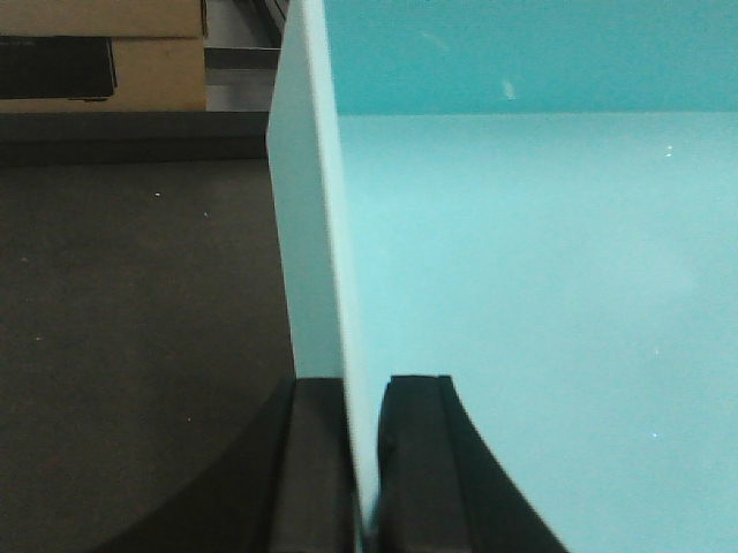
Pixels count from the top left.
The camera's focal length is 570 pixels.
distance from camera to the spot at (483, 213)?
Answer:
The depth of the spot at (483, 213) is 22.1 centimetres.
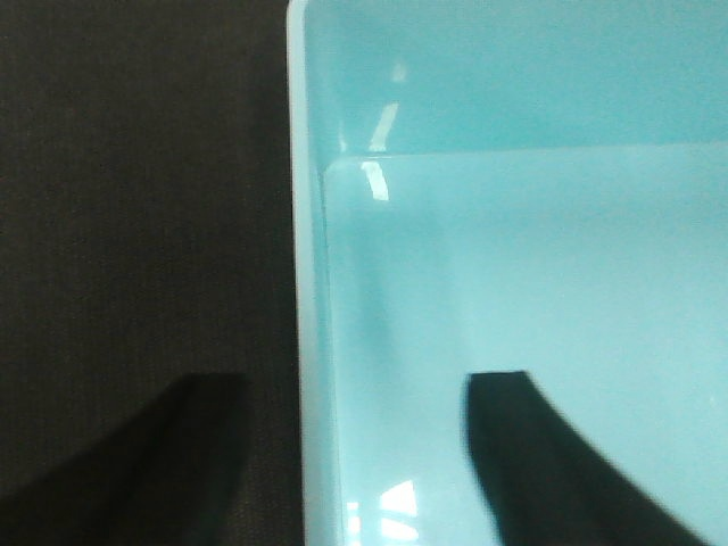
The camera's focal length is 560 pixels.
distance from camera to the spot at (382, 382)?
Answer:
The depth of the spot at (382, 382) is 22.2 centimetres.
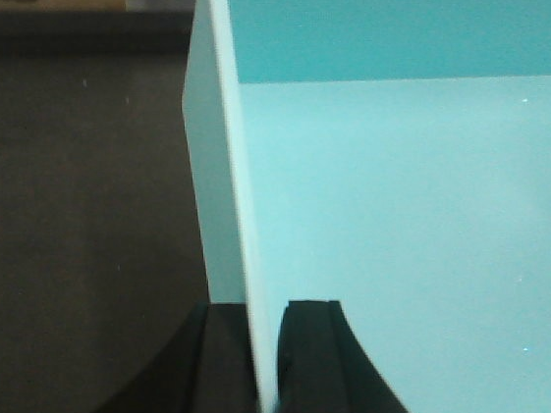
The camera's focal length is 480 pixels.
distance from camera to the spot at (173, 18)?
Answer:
The depth of the spot at (173, 18) is 77.2 centimetres.
